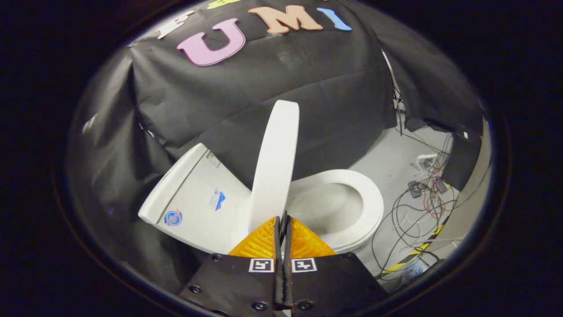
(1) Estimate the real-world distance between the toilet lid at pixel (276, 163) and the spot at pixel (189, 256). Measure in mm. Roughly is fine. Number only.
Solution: 607
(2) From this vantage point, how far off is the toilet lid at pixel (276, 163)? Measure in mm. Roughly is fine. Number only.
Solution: 130
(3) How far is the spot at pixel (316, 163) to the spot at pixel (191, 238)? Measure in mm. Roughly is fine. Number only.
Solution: 775
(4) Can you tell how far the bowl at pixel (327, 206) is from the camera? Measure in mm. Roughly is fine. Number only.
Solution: 510
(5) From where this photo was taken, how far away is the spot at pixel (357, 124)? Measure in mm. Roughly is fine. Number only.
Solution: 808
